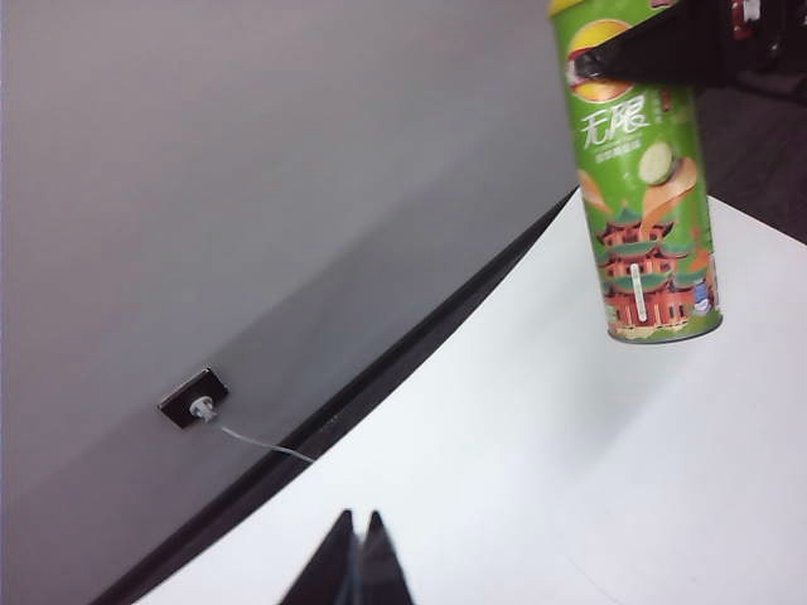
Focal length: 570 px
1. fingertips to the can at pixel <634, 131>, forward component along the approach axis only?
260 millimetres
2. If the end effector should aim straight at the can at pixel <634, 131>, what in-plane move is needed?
128 millimetres right, 9 millimetres up
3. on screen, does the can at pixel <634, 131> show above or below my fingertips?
above
